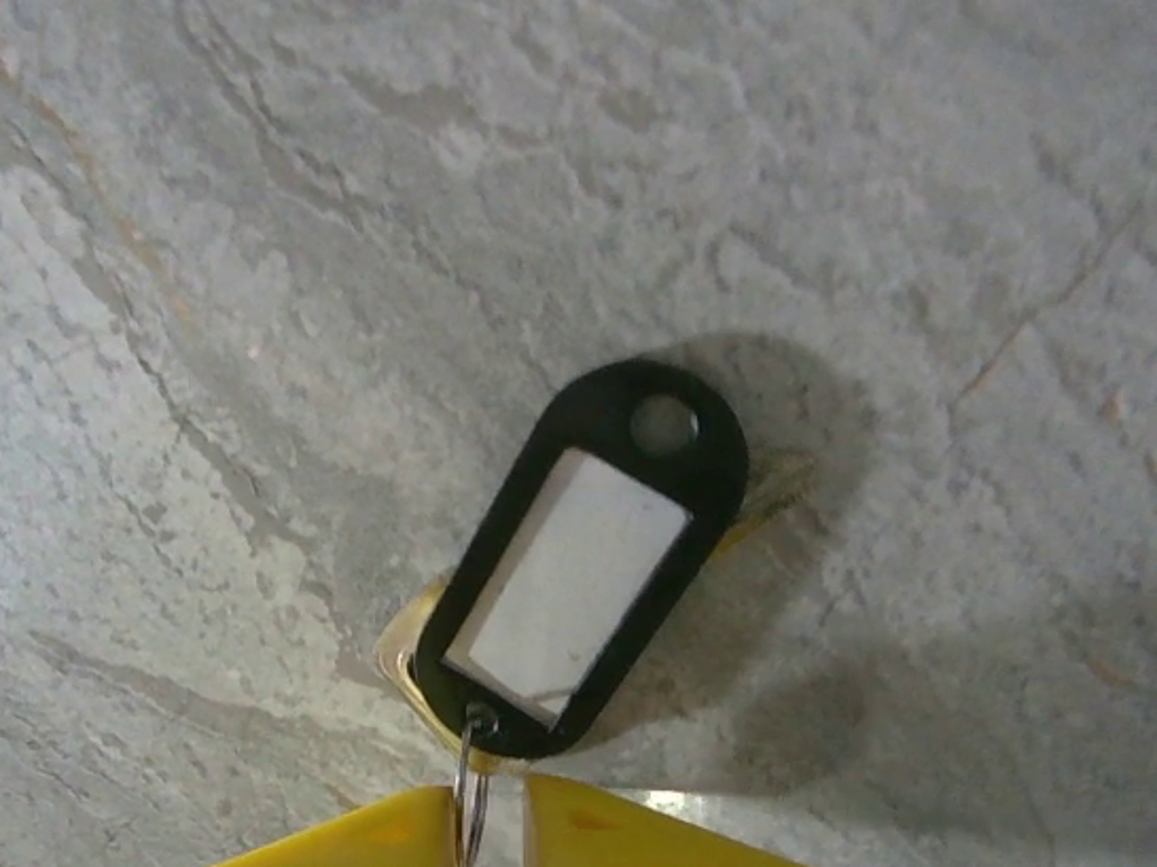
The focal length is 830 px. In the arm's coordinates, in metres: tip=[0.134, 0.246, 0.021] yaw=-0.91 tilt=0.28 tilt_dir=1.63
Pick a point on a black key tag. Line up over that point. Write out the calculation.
Black key tag: pixel (575, 560)
Going straight down, the gripper lands at: (505, 783)
Offset right in the image ≈ 0.009 m
Offset up in the image ≈ 0.031 m
Image right, in the arm's axes = (cos(yaw), sin(yaw)) = (cos(-0.91), sin(-0.91)) = (0.614, -0.790)
Image up, in the arm's axes = (-sin(yaw), cos(yaw)) = (0.790, 0.614)
Move = offset right * image right + offset up * image up = 0.009 * (0.614, -0.790) + 0.031 * (0.790, 0.614) = (0.030, 0.012) m
Target = tip + move = (0.134, 0.246) + (0.030, 0.012) = (0.164, 0.258) m
Distance to move = sqrt(0.030^2 + 0.012^2) = 0.032 m
Lined up to begin with (within 0.02 m)? 0.032 >= 0.02, so no
